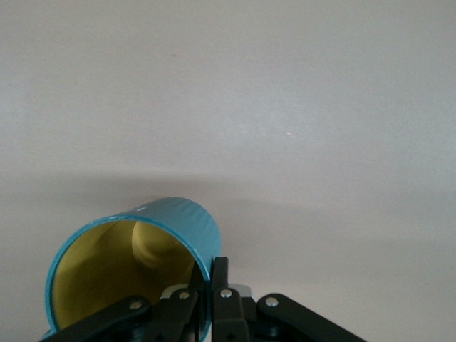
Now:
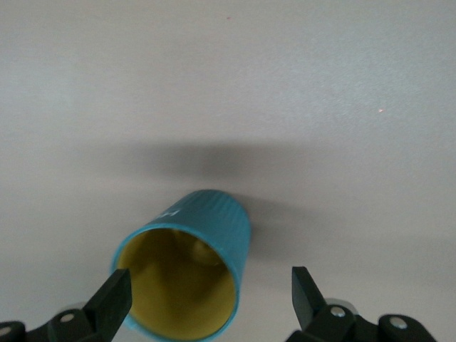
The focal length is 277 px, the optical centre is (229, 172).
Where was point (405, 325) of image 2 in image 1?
on the gripper
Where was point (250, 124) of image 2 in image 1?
[190, 140]
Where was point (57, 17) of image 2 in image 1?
[14, 36]
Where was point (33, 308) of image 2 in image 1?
out of view
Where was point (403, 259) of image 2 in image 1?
[309, 249]
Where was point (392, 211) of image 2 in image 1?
[300, 210]
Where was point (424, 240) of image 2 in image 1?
[322, 232]
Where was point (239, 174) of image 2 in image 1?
[179, 182]
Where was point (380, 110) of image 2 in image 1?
[288, 133]
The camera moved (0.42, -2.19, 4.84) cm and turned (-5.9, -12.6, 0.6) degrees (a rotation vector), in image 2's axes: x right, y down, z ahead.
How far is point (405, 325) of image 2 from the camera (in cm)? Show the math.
Match in image 1: it moves with the camera, so can't triangulate
Depth ≈ 9.2 cm
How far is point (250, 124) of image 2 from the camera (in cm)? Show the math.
Match in image 1: (190, 140)
Lens distortion: small
Without the rotation = (190, 140) rotated by (5.9, 12.6, -0.6) degrees = (251, 111)
Disparity in y = 111 − 124 = -13 px
Pixels from centre = 111 − 172 = -61 px
Depth = (focal length × move down − pixels from centre × move ahead) / disparity = (277 × (-2.19) − (-61) × 4.84) / (-13) = (-606.63 − (-295.24)) / (-13) = -311.39 / (-13) = 24.0 cm
